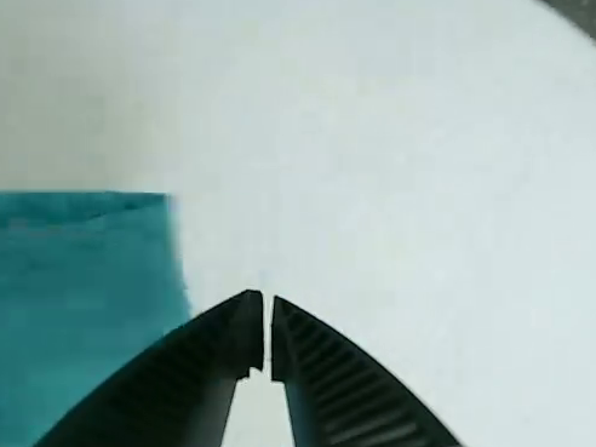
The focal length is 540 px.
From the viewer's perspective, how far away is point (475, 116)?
26.3 centimetres

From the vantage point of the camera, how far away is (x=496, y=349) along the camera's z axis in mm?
263

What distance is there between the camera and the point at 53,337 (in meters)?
0.22

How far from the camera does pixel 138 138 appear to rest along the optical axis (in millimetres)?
223

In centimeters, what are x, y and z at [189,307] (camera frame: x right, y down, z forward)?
(-4.6, 3.6, 23.1)

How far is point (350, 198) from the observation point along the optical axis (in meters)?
0.25

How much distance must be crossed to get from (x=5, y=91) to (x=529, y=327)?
0.25 m

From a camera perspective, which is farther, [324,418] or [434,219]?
[434,219]

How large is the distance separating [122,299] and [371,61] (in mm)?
152

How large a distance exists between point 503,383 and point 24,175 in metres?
0.23

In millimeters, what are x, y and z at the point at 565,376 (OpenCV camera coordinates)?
(132, 75, 271)

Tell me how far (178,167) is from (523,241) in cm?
16.8

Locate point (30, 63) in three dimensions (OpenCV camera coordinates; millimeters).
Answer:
(-104, -62, 213)

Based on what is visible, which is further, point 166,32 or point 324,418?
point 166,32

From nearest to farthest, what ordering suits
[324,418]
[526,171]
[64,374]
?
[324,418]
[64,374]
[526,171]

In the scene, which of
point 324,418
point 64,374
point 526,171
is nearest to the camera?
point 324,418

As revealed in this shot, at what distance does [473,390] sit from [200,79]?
19.0 centimetres

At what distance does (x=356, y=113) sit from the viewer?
9.83 inches

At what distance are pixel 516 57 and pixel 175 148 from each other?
0.556 ft

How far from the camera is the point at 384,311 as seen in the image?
9.88 inches

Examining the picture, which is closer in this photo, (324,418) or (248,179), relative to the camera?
(324,418)

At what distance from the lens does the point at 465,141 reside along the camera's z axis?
0.26m

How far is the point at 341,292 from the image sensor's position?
0.809 ft
